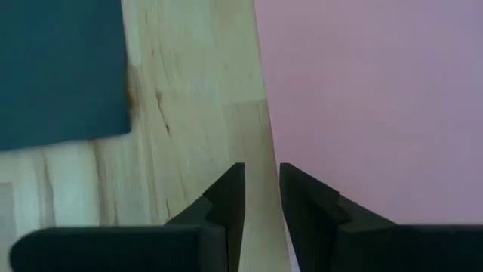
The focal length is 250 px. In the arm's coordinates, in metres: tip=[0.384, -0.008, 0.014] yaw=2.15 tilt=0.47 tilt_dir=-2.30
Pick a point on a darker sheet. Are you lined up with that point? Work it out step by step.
Darker sheet: at (64, 100)
Where the gripper would land: (265, 175)
Error right in the image ≈ -0.117 m
Error up in the image ≈ 0.042 m
Image right, in the arm's axes = (cos(yaw), sin(yaw)) = (cos(2.15), sin(2.15)) = (-0.547, 0.837)
Image up, in the arm's axes = (-sin(yaw), cos(yaw)) = (-0.837, -0.547)
Move = error right × image right + error up × image up = -0.117 × (-0.547, 0.837) + 0.042 × (-0.837, -0.547) = (0.029, -0.121) m
Goal = tip + move = (0.384, -0.008) + (0.029, -0.121) = (0.413, -0.129) m
Length of the move = √(0.029² + (-0.121)²) = 0.124 m
Lined up (within 0.02 m)? 0.124 ≥ 0.02, so no
